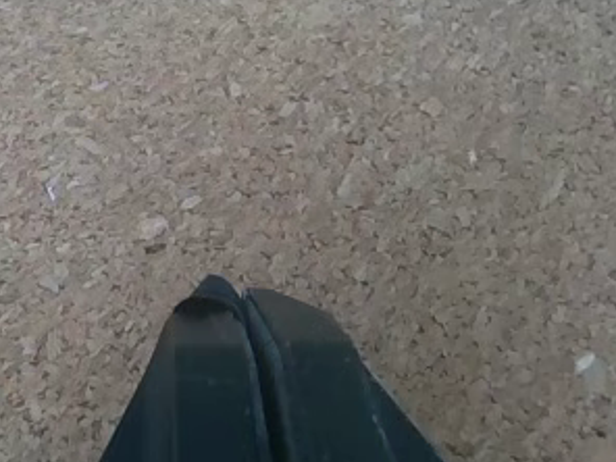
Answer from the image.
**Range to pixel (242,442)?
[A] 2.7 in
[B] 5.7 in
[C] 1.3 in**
[A]

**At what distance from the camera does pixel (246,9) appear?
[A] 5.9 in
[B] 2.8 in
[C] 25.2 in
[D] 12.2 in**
[A]

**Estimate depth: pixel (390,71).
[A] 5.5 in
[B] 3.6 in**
[A]

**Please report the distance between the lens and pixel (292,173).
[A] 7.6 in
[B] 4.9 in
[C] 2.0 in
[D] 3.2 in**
[B]

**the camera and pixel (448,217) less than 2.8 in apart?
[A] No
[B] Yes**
[A]

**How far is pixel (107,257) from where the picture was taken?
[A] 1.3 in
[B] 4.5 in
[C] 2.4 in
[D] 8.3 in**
[B]

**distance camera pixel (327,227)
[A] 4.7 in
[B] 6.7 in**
[A]

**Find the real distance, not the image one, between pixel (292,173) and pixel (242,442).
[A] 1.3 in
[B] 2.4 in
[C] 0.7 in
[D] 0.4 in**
[B]

